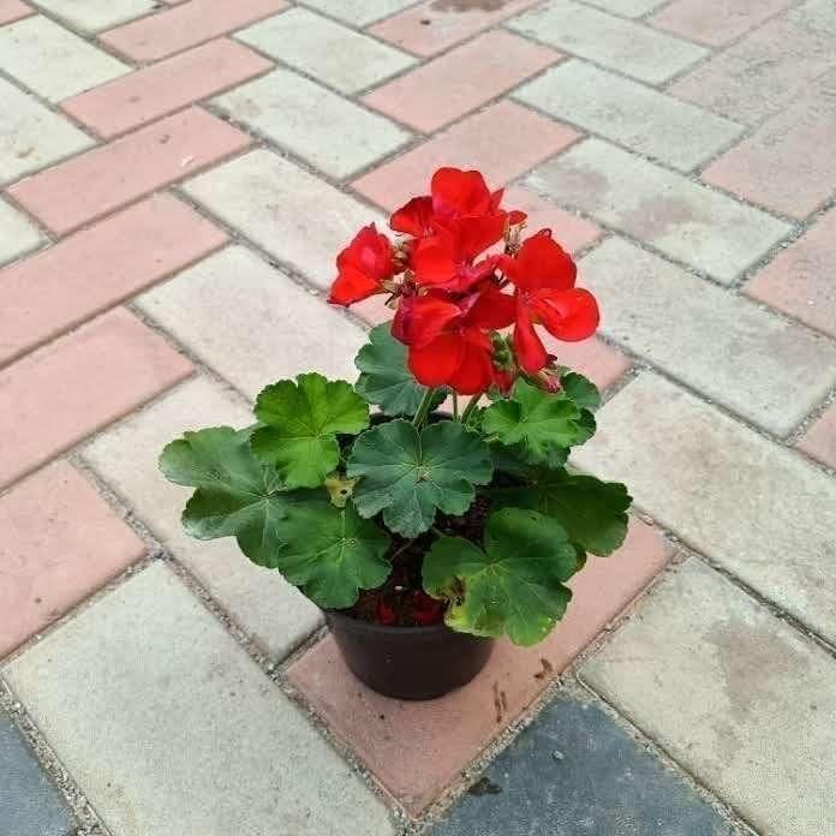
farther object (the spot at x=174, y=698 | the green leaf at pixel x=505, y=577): spot at x=174, y=698
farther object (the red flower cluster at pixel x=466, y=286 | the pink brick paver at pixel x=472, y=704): pink brick paver
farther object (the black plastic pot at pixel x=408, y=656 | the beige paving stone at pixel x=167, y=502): beige paving stone
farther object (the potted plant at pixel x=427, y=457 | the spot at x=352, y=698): spot at x=352, y=698
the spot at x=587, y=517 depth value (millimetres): 634
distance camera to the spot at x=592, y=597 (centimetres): 77.2
